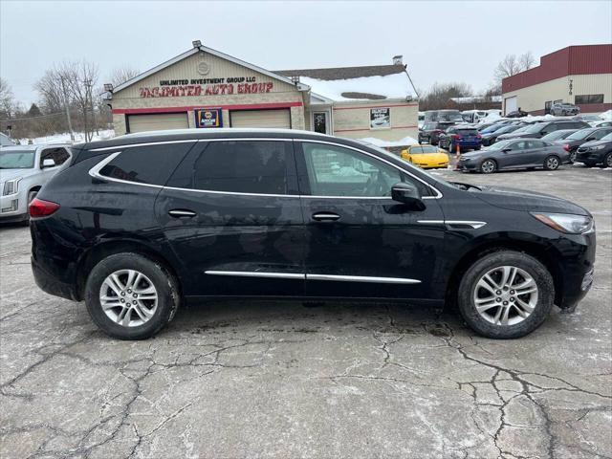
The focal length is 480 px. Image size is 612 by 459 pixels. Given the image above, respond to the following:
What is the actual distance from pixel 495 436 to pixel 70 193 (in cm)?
368

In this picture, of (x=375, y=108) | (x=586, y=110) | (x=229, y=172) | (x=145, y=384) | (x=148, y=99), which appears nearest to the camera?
(x=145, y=384)

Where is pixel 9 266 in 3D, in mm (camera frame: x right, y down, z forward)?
(-4370, 542, 7027)

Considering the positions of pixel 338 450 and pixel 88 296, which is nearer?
pixel 338 450

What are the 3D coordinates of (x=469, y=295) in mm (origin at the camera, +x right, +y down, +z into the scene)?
(1334, 544, 3906)

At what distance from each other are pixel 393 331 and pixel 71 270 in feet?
9.27

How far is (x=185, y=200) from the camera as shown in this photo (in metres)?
3.96

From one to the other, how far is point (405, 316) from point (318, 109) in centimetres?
2642

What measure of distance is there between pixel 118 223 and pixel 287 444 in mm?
2304

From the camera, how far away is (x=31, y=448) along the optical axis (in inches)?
107

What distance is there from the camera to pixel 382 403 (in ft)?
10.1

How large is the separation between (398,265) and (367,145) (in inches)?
41.4

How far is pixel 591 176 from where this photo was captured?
692 inches

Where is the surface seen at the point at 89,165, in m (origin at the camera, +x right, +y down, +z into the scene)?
(-1.87, -0.55, 4.12)

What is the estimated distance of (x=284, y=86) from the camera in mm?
24781

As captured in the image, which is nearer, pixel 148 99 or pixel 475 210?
pixel 475 210

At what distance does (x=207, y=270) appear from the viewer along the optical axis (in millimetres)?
3994

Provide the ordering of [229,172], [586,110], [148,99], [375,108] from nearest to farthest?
1. [229,172]
2. [148,99]
3. [375,108]
4. [586,110]

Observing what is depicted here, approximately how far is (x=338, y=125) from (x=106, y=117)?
1737 inches

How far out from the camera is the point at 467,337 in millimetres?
4062

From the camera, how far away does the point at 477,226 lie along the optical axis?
382cm

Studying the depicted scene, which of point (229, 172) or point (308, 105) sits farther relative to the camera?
point (308, 105)

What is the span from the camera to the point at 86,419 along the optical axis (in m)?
2.99
